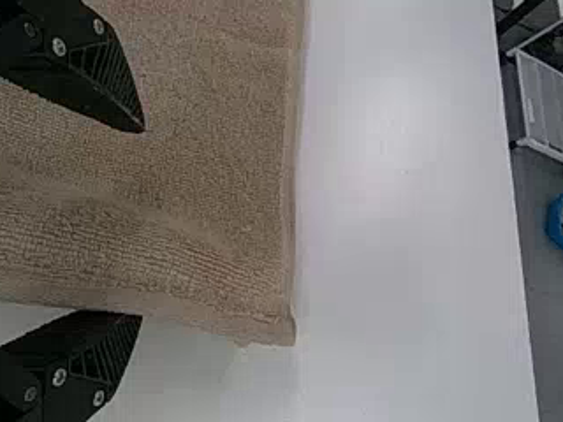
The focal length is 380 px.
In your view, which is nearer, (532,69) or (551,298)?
(551,298)

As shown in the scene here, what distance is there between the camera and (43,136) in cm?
19.2

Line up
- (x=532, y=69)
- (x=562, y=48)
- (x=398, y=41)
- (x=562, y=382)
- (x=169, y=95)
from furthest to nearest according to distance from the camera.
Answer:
1. (x=562, y=48)
2. (x=532, y=69)
3. (x=562, y=382)
4. (x=398, y=41)
5. (x=169, y=95)

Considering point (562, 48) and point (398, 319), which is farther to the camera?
point (562, 48)

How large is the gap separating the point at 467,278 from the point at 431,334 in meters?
0.059

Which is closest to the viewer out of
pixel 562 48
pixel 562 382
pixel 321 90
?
pixel 321 90

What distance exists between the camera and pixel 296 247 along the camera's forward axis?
0.823ft

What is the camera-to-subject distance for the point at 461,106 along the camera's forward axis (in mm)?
357

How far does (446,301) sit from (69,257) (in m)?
0.247

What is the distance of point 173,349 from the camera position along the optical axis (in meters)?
0.203

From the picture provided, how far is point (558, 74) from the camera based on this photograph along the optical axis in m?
1.951

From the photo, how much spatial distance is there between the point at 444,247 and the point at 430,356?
84 mm

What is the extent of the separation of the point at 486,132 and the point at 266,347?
0.290 meters

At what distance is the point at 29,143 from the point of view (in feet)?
0.620

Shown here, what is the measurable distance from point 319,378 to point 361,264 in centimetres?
8.0

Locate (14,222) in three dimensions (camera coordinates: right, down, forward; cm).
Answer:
(-11.5, 0.5, 16.6)

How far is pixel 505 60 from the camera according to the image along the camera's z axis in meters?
1.924

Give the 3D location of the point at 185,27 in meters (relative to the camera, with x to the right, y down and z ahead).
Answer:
(-0.062, -0.119, 0.247)

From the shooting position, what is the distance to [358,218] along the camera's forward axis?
0.902 feet

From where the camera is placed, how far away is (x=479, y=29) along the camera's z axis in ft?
1.344

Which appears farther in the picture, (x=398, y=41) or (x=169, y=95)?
(x=398, y=41)

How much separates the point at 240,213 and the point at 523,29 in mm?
2572

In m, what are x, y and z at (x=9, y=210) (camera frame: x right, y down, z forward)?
(-0.118, 0.000, 0.167)
